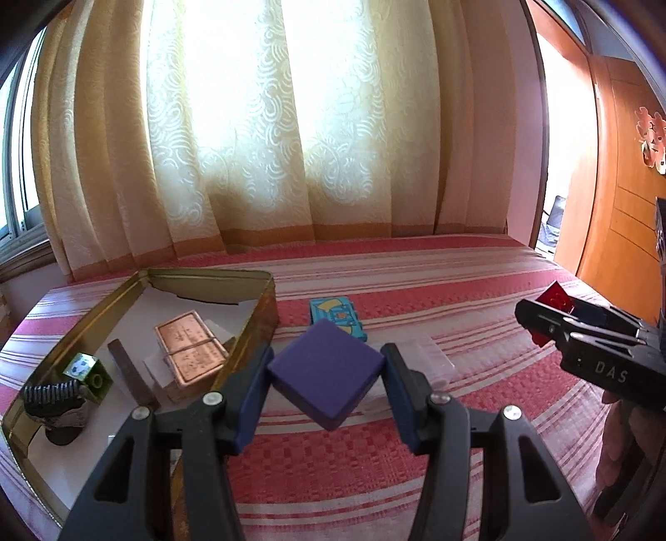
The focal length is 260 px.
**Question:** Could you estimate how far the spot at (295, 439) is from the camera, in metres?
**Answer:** 0.151 metres

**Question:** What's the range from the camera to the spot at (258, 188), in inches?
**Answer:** 15.0 inches

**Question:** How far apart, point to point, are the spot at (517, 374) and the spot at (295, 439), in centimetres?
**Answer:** 20.8 centimetres

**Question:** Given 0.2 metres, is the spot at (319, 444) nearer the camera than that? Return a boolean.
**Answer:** True

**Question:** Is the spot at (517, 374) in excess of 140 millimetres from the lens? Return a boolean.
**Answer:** True

